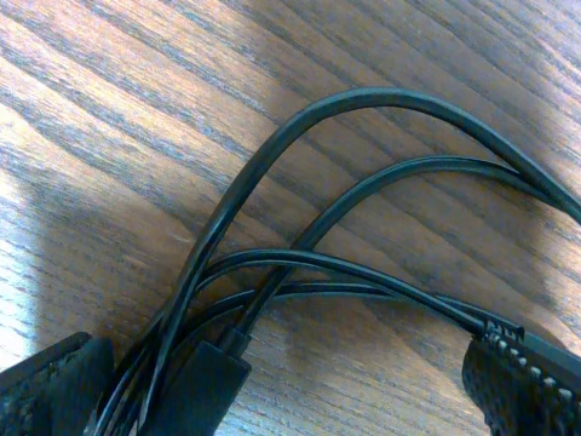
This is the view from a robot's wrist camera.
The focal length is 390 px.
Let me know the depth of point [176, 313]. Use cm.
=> The camera is 9.7 centimeters from point [176, 313].
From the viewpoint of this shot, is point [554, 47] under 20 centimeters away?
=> Yes
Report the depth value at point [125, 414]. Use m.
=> Around 0.095 meters.
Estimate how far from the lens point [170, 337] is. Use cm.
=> Approximately 9.6 centimeters.
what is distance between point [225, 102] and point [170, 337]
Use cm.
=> About 6.1 centimeters apart.
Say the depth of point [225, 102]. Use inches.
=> The depth is 4.0 inches.
